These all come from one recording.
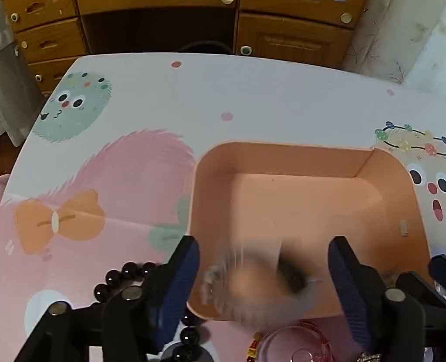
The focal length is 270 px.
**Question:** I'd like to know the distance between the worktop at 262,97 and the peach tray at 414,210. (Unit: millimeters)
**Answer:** 199 mm

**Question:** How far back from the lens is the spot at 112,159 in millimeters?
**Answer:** 251 mm

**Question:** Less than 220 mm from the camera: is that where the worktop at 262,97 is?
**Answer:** nope

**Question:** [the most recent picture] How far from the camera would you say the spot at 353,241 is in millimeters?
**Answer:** 207 mm

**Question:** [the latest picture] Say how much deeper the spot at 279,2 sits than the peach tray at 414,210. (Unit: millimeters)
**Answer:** 401 mm

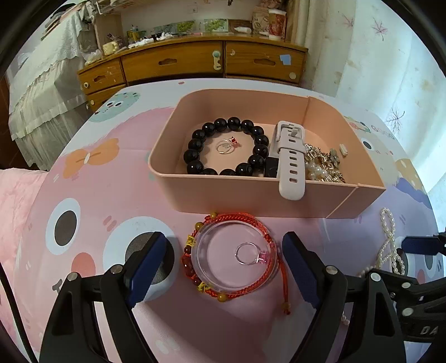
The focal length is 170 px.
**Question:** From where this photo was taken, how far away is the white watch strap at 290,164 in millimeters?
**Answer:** 94 mm

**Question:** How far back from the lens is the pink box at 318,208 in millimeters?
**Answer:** 116 mm

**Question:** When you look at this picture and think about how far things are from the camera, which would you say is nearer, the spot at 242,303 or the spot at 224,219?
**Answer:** the spot at 242,303

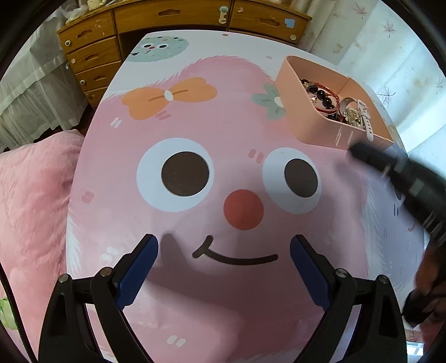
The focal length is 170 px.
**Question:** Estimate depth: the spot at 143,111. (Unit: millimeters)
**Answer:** 159 mm

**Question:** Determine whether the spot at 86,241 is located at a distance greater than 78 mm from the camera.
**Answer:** yep

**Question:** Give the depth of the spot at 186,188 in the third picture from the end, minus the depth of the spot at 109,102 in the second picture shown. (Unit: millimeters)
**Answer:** -40 mm

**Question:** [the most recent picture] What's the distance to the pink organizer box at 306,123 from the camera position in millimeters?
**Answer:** 151 mm

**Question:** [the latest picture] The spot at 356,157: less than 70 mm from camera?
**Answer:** nope

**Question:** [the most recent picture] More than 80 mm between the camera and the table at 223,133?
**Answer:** yep

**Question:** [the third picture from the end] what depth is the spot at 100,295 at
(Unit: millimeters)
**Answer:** 179 mm

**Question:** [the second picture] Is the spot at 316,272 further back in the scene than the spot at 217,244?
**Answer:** nope

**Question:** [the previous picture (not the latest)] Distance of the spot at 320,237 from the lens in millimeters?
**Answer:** 120 mm

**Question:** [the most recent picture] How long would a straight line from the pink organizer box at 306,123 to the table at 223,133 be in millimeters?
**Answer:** 87 mm

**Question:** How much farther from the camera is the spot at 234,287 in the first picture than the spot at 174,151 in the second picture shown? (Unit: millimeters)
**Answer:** 48 mm

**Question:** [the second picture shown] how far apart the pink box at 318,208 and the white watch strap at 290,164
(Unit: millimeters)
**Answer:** 49 mm

